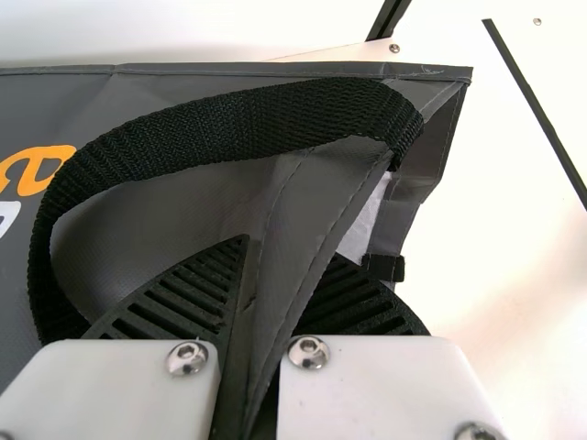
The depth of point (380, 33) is 45.9 centimeters.
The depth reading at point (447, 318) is 38.7 centimeters.
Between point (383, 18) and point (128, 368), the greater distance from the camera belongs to point (383, 18).
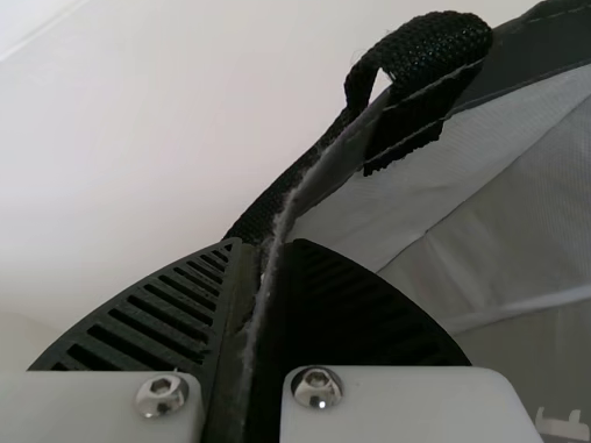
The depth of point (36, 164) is 45.1 centimeters.
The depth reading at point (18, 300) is 64.7 centimeters.
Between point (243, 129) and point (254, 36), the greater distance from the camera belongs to point (243, 129).
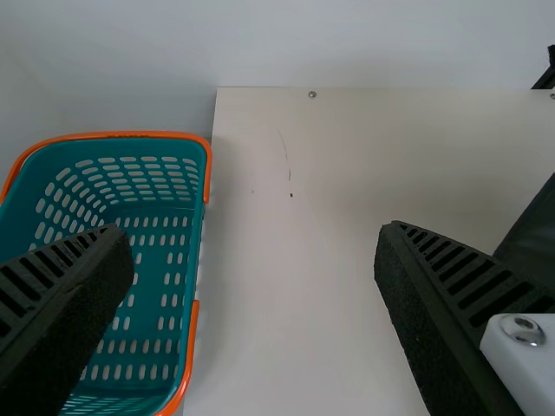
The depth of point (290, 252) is 46.1 centimeters.
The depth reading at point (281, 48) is 54.2 centimeters.
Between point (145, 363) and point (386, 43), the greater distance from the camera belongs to point (386, 43).
